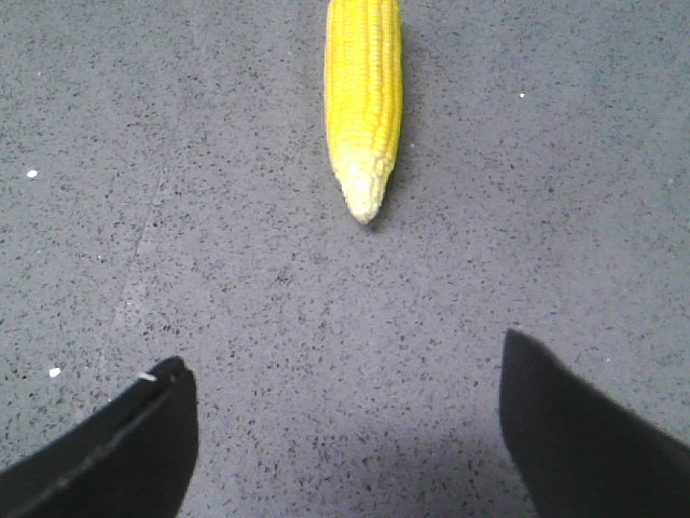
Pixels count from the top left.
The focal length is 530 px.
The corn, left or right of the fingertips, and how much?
8 mm right

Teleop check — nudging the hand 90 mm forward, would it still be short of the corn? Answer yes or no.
yes

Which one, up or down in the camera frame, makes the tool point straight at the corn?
up

